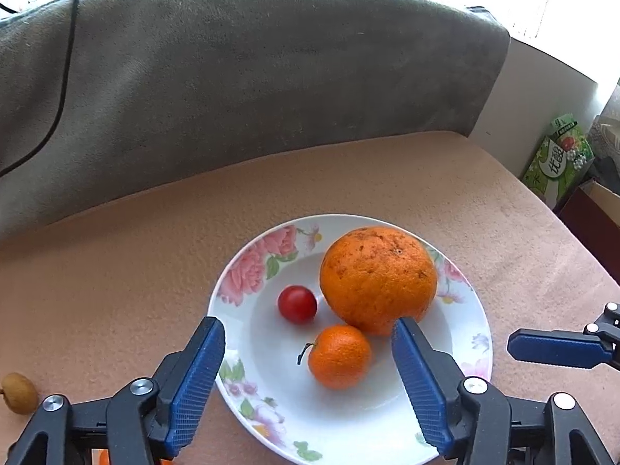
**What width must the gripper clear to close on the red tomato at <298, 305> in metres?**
Around 0.025 metres

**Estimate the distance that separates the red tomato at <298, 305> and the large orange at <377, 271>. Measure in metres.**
Around 0.054 metres

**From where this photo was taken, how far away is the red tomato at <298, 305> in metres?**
Around 0.195 metres

